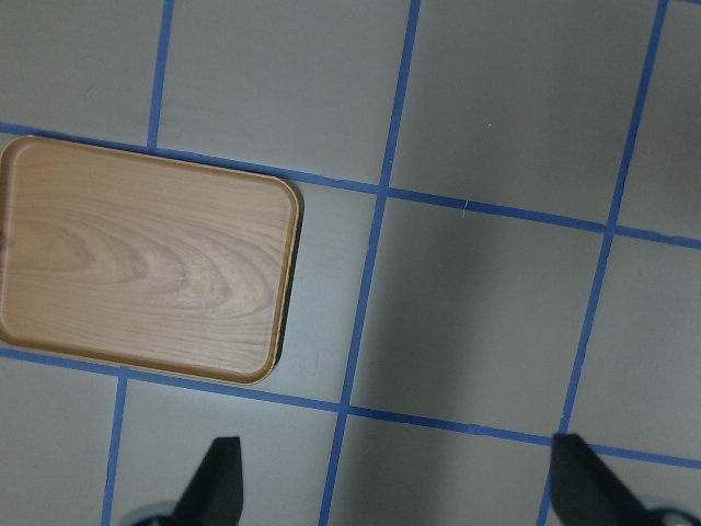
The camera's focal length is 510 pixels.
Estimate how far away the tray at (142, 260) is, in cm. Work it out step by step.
Real span ≈ 22.1 cm
Edges: (122, 363), (156, 158)
Span in the image = sqrt((156 - 122)^2 + (363 - 158)^2) = 208 px
Distance from the camera = focal length * real span / span in the image = 510 * 22.1 / 208 = 54.2 cm
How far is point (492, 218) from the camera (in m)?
0.530
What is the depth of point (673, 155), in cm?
52.2
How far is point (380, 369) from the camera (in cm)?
54.9
